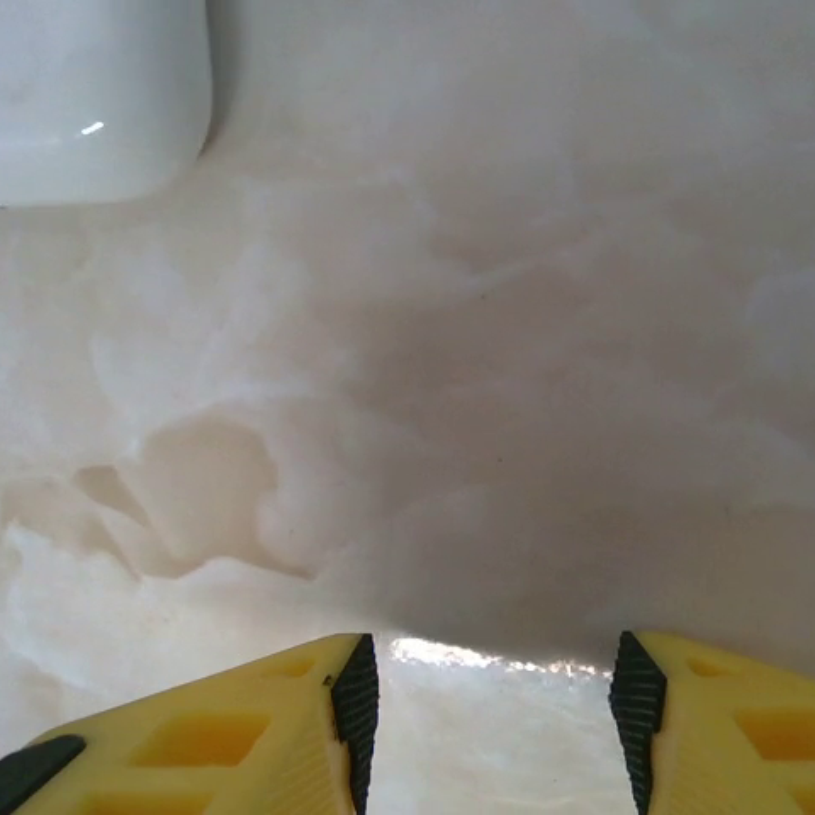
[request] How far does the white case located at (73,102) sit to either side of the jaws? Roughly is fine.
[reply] Around 5 centimeters to the left.
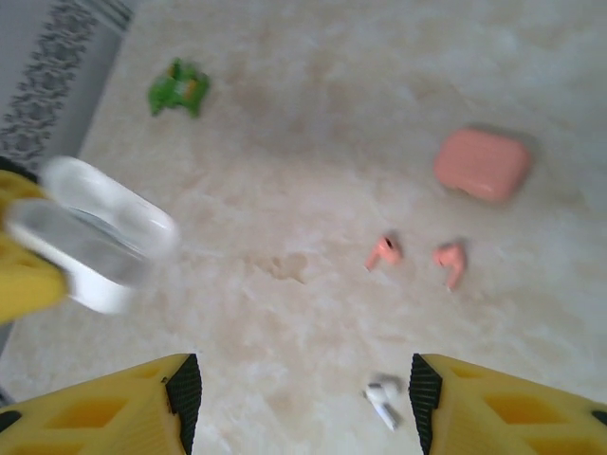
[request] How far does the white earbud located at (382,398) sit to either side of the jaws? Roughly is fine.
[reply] Around 5 centimeters to the right.
